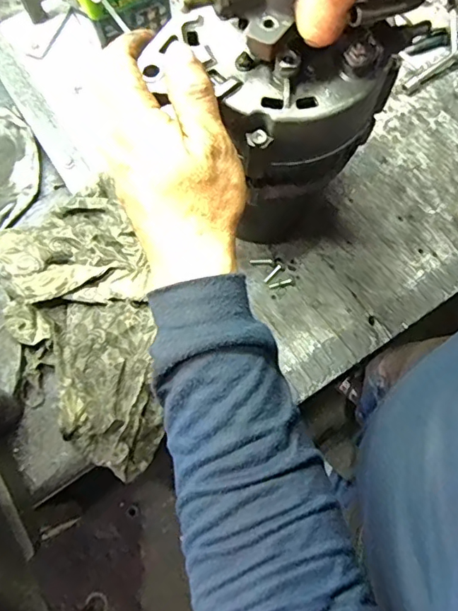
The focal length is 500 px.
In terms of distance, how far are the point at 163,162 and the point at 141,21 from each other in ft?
1.124

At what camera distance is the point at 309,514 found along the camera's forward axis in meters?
0.284

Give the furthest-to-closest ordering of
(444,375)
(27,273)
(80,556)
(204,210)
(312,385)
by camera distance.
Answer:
(80,556), (312,385), (27,273), (444,375), (204,210)

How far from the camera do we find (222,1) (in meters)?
0.244

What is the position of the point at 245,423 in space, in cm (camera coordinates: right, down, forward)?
(0.9, 6.4, 28.3)

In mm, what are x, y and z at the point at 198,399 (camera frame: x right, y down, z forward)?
(-17, 51, 286)

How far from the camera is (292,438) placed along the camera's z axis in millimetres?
298

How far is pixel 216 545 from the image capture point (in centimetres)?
27.9

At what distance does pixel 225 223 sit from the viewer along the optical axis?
0.956 ft

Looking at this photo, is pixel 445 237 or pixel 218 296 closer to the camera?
pixel 218 296

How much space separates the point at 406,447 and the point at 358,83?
0.225 meters

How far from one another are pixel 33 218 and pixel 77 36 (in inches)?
8.97

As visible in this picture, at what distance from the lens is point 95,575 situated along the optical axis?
120.0 cm

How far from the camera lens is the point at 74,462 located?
1.669ft

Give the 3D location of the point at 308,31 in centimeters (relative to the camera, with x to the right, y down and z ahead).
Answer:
(3.9, -13.4, 23.6)

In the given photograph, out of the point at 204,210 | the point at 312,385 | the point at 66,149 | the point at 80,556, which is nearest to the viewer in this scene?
the point at 204,210

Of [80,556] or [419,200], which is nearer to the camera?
[419,200]

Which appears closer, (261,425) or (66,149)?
(261,425)

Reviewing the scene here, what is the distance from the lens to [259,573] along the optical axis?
10.68 inches

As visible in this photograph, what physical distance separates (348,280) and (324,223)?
0.222 feet

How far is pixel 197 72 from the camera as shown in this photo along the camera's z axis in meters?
0.270

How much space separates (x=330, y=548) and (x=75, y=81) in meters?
0.545

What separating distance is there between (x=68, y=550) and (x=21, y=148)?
97.0 cm
